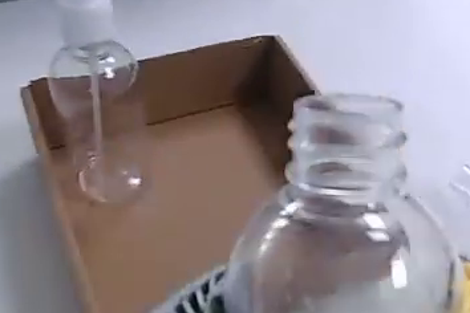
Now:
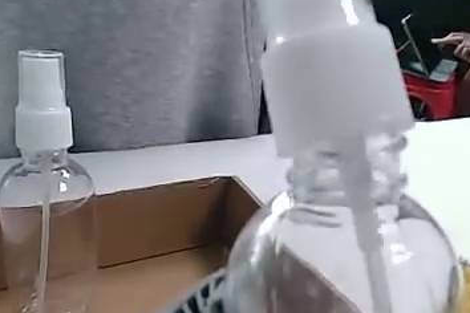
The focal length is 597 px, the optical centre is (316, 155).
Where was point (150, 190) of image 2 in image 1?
[194, 53]
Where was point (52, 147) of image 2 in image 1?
[97, 39]
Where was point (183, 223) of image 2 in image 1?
[227, 82]
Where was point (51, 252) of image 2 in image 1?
[105, 131]
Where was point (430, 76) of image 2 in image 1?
out of view
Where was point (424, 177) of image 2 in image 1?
out of view
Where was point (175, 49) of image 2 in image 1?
out of view
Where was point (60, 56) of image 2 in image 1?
out of view
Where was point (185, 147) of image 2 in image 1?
out of view
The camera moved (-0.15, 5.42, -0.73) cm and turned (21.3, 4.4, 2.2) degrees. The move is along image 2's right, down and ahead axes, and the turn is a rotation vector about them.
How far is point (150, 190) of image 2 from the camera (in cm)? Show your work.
In image 1: (194, 53)
Lens distortion: small
Corrected for the turn = (194, 53) rotated by (-21.3, -4.4, -2.2) degrees = (144, 284)
Parallax in y = 284 - 190 = 94 px
Pixels from centre = 284 - 155 = 129 px
Depth = (focal length * move down - pixels from centre * move ahead) / parallax = (597 * 5.42 - 129 * (-0.73)) / 94 = (3235.74 - (-94.17)) / 94 = 3329.91 / 94 = 35.4 cm
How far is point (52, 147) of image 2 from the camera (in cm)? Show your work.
In image 1: (97, 39)
Lens distortion: small
Corrected for the turn = (97, 39) rotated by (-21.3, -4.4, -2.2) degrees = (43, 273)
Parallax in y = 273 - 147 = 126 px
Pixels from centre = 273 - 155 = 118 px
Depth = (focal length * move down - pixels from centre * move ahead) / parallax = (597 * 5.42 - 118 * (-0.73)) / 126 = (3235.74 - (-86.14)) / 126 = 3321.88 / 126 = 26.4 cm
